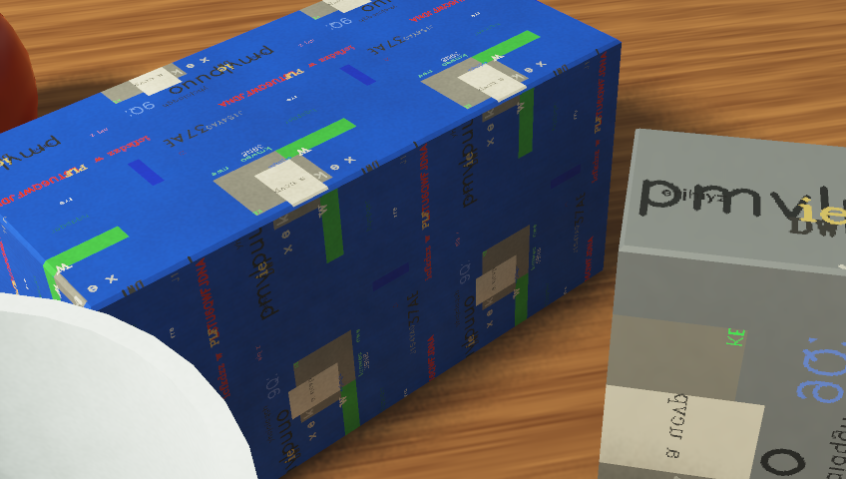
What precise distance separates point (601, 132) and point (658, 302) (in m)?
0.086

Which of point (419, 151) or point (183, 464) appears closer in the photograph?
point (183, 464)

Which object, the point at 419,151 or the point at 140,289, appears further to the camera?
the point at 419,151

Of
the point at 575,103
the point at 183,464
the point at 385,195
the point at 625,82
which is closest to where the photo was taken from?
the point at 183,464

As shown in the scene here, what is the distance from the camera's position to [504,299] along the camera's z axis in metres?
0.294

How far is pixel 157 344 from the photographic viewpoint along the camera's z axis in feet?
0.448

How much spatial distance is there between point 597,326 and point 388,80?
86 mm

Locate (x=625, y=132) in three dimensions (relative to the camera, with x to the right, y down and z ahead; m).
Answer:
(0.062, -0.033, 0.370)

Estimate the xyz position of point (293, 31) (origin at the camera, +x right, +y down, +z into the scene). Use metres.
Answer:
(-0.030, -0.049, 0.283)

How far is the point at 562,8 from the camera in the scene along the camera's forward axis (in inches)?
17.05

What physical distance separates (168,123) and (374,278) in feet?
0.179

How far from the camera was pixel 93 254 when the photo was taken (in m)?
0.220

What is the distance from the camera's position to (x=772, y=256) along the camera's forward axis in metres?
0.200

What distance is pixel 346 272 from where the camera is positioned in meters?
0.249

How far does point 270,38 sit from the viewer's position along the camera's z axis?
281mm

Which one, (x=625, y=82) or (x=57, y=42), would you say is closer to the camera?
(x=625, y=82)

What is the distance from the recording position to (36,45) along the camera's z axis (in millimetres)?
424

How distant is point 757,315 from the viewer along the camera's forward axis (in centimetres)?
20.6

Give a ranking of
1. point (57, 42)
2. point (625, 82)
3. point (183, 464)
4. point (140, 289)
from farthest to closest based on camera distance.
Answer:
point (57, 42) > point (625, 82) > point (140, 289) > point (183, 464)

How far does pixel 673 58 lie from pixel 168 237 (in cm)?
23.1

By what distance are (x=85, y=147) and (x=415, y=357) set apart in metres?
0.089

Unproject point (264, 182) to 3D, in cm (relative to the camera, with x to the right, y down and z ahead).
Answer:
(-3.1, -1.1, 23.6)

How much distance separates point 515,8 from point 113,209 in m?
0.111
